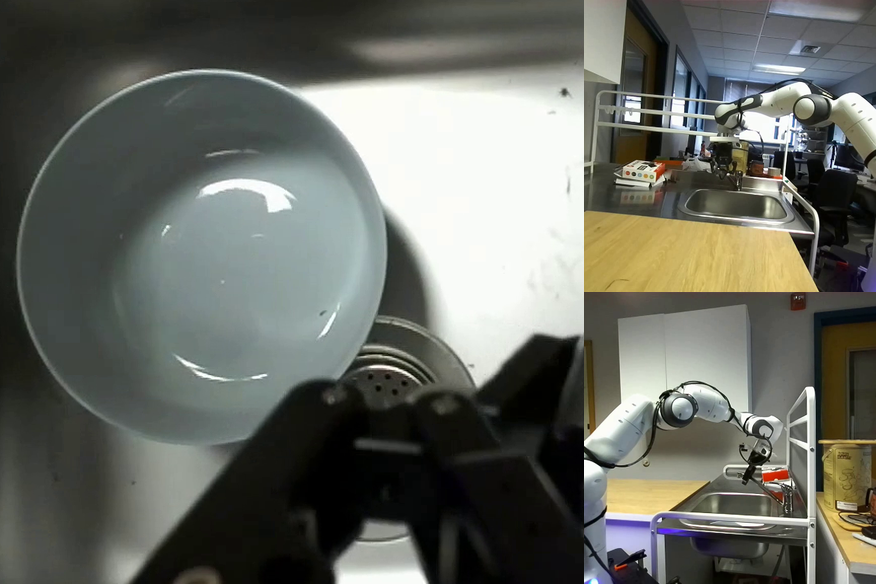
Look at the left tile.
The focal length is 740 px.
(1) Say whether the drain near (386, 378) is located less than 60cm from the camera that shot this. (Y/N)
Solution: Y.
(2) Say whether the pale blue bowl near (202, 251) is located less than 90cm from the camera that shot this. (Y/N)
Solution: Y.
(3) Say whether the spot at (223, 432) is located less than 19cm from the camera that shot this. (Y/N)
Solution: N.
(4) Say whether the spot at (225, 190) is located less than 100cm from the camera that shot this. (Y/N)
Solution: Y.
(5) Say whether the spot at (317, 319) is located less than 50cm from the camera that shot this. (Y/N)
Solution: Y.
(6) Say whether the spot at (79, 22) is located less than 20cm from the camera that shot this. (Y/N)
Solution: N.
